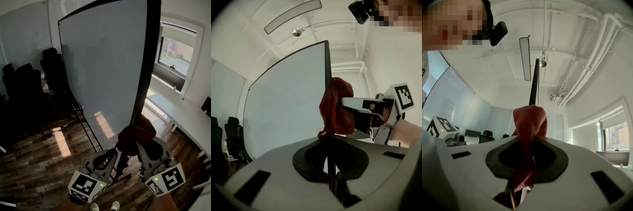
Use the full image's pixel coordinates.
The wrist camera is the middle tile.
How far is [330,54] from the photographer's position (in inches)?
77.24

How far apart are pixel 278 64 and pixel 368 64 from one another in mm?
2630

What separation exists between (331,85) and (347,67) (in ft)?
6.602

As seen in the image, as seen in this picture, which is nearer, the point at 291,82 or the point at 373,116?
the point at 373,116

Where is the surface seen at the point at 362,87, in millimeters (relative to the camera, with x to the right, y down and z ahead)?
(1308, -528, 1453)

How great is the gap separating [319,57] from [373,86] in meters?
2.113

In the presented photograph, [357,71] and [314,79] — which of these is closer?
[314,79]

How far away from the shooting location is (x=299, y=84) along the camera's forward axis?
22.2 centimetres

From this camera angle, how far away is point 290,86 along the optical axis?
24.3 centimetres

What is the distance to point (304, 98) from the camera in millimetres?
199

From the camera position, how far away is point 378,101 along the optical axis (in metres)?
0.093

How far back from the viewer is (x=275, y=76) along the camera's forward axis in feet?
1.091

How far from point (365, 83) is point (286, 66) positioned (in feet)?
6.837

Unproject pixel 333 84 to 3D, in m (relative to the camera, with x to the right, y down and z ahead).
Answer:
(0.041, -0.051, 0.140)

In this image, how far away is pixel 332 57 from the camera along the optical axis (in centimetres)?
196.7

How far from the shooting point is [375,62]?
3.522 ft

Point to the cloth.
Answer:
(336, 109)
